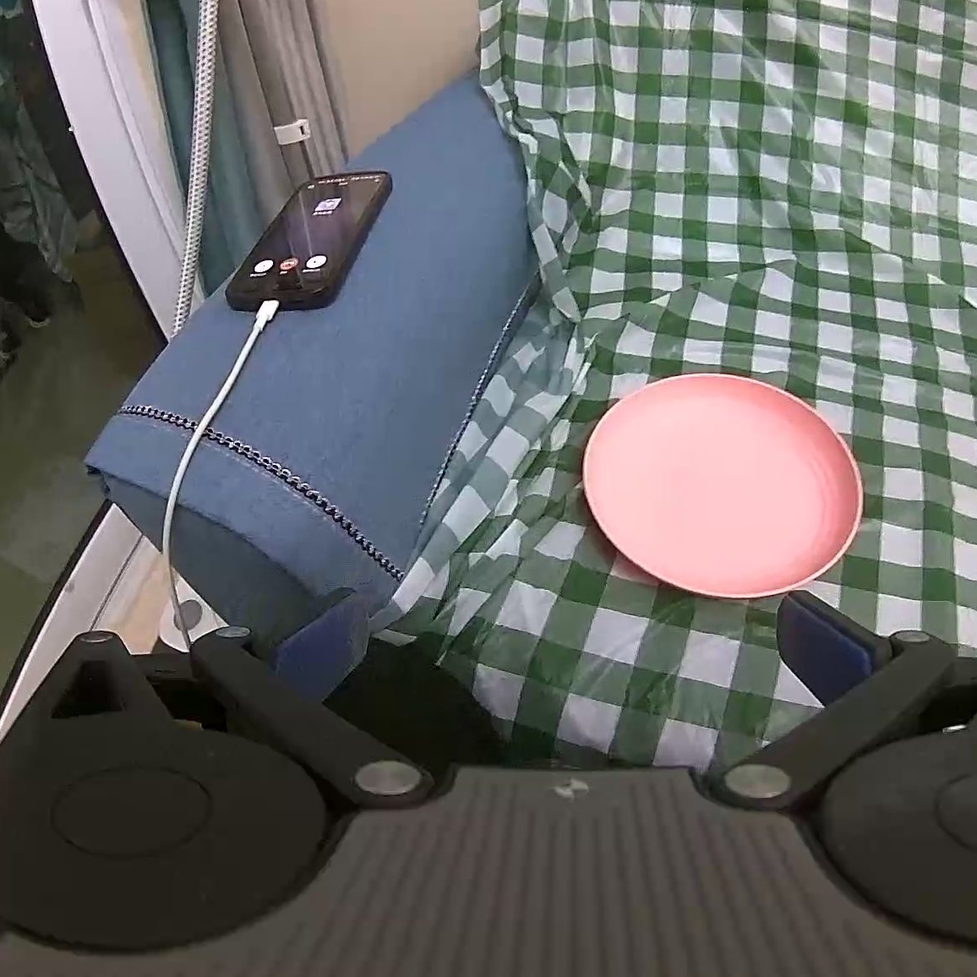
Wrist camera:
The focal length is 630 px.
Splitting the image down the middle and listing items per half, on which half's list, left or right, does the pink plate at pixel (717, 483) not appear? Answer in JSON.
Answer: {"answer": "left"}
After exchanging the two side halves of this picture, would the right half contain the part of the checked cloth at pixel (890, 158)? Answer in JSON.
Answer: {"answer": "no"}
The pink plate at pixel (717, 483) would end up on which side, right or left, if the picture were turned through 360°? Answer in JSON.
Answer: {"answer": "right"}
